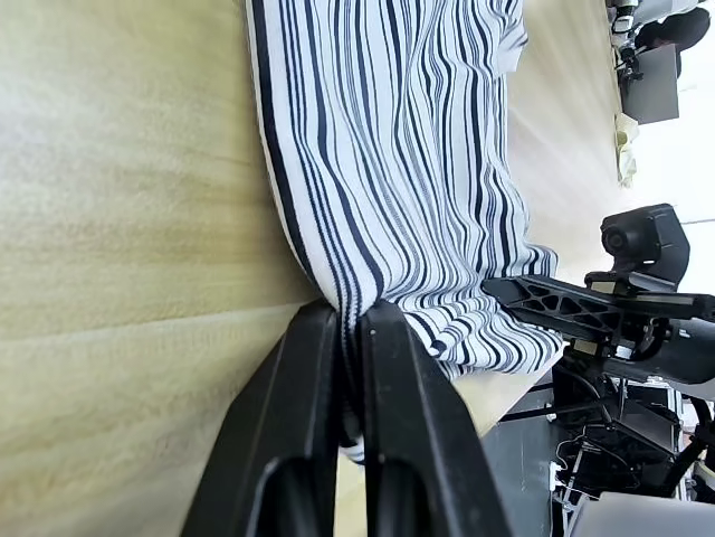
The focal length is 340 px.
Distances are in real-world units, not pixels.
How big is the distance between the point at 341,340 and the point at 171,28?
0.087 meters

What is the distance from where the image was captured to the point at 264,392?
0.062 m

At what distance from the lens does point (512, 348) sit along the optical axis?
0.594 ft

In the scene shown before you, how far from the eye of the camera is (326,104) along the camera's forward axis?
10.7cm

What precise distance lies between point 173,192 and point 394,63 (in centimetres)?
10.9

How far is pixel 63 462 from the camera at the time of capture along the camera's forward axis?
0.222ft

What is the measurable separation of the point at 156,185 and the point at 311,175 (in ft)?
0.126

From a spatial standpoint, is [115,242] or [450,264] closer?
[115,242]

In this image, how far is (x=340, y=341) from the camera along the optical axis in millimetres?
82

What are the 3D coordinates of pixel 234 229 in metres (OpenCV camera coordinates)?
(-0.034, -0.015, 0.091)

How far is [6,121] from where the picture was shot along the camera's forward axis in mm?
62

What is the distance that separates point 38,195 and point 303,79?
0.073 metres

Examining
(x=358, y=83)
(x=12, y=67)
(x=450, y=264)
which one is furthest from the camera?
(x=450, y=264)

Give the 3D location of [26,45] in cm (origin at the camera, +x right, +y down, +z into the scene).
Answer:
(-6.5, -4.7, 6.3)

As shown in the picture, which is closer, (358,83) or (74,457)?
(74,457)

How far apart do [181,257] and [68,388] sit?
0.035 metres

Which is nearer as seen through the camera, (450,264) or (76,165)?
(76,165)

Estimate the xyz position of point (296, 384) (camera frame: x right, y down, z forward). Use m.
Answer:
(-0.012, 0.018, 0.062)

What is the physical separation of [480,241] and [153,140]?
160 mm

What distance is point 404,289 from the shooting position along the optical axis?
12.1 centimetres

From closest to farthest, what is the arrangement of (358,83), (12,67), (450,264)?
(12,67) < (358,83) < (450,264)

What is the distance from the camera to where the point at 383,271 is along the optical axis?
102 mm

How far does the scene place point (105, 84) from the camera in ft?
0.240
